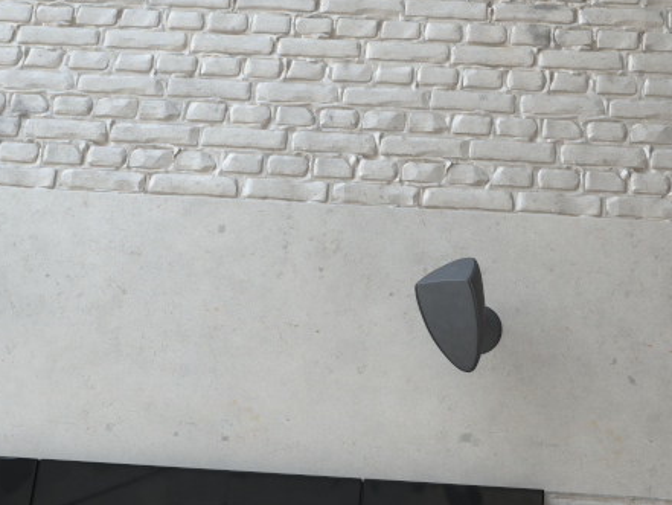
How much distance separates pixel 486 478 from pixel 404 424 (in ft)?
0.88

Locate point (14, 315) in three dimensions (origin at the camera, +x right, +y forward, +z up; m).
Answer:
(-0.91, 4.02, -0.17)

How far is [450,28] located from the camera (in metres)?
4.10

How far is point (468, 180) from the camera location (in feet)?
13.0

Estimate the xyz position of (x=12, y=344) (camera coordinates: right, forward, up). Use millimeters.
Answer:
(-909, 3995, -251)

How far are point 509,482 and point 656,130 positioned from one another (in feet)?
3.64

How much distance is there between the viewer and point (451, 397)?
3.79 meters

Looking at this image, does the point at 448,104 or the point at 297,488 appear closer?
the point at 297,488

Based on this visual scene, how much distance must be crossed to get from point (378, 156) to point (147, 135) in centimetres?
70

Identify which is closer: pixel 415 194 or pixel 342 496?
pixel 342 496

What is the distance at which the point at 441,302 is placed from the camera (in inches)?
141

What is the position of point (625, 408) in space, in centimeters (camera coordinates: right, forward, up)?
(80, 372, -43)

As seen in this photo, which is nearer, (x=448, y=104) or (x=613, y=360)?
(x=613, y=360)

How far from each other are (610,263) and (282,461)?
1.07 metres

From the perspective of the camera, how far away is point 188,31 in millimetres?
4213

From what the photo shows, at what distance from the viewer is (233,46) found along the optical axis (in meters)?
4.17

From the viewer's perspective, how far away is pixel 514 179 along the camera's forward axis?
3.94 metres

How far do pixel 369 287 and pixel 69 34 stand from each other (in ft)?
4.12

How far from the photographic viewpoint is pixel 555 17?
407cm

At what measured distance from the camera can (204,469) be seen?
3738 mm

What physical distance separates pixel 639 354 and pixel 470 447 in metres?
0.54
